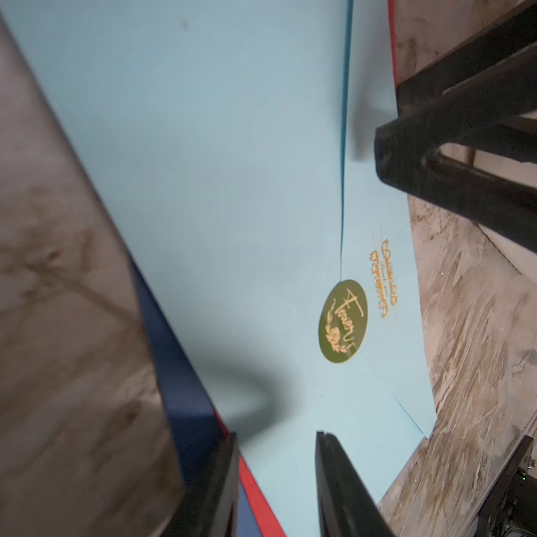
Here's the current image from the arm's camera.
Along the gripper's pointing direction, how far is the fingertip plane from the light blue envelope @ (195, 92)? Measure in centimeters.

Projected onto the approach axis, the distance from the fingertips to the light blue envelope @ (195, 92) comes to 1.7 centimeters.

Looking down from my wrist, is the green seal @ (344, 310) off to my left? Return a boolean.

False

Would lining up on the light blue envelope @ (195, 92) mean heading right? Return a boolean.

False

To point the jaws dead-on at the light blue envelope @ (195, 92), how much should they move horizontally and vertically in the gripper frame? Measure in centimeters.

To line the gripper up with the light blue envelope @ (195, 92) in its own frame, it should move 1.9 centimeters to the left and 9.2 centimeters up.

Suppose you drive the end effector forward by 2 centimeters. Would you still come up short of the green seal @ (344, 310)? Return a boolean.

True

